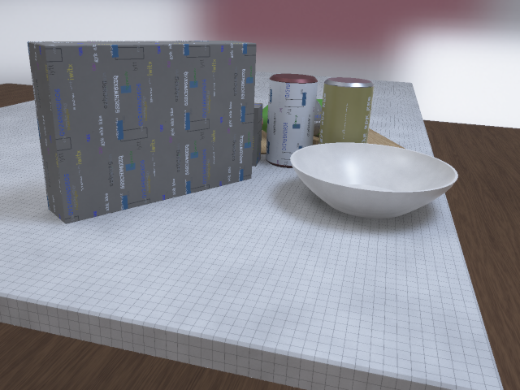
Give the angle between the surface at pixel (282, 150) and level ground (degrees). 90°.
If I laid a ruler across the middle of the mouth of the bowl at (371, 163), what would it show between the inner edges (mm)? 179 mm.
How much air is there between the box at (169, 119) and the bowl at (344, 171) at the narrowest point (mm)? 59 mm.
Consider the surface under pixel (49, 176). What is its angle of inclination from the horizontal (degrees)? 90°.
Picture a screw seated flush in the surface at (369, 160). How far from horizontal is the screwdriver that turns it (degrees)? 42°.
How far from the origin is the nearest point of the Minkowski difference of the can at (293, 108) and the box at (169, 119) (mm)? 60 mm.
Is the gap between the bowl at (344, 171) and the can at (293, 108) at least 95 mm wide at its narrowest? No.
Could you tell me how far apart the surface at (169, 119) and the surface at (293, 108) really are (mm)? 191 mm.
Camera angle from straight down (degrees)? 69°.
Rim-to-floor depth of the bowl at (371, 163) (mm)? 43 mm.
